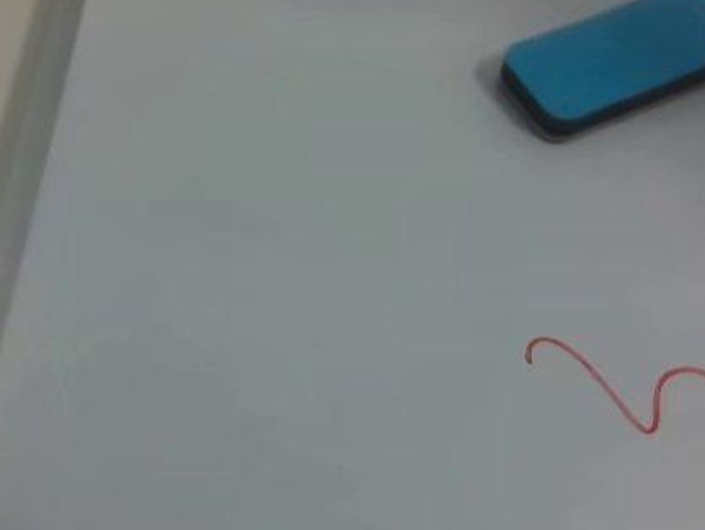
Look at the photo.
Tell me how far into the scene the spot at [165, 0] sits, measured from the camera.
Maybe 48.6 centimetres.
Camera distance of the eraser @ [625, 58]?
The camera is 46.5 centimetres from the eraser @ [625, 58].
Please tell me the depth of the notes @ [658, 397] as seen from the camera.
The notes @ [658, 397] sits about 38.8 centimetres away.
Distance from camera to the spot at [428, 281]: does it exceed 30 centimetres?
Yes.
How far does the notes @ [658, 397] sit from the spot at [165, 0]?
I'd say 28.6 centimetres.
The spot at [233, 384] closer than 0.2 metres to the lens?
No.
